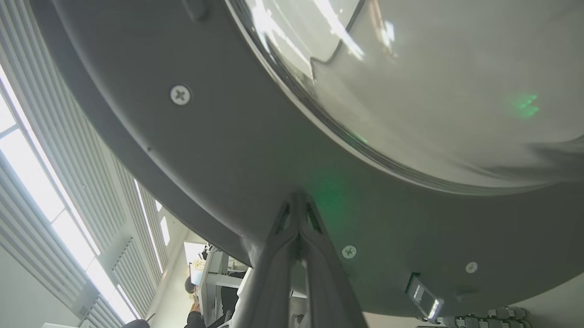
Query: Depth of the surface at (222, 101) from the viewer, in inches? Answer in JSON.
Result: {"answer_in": 4.1}
